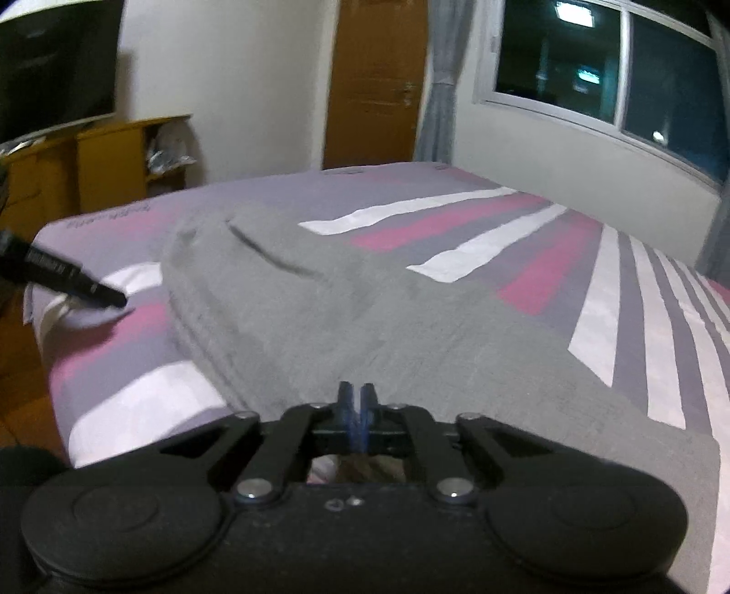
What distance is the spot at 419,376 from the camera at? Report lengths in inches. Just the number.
8.1
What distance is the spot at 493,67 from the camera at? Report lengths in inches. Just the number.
55.7
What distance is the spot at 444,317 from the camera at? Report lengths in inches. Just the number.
10.3
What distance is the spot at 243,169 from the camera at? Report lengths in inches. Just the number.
76.6
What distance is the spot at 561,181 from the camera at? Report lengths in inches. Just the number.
56.7
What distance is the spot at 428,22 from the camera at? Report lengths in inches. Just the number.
55.6
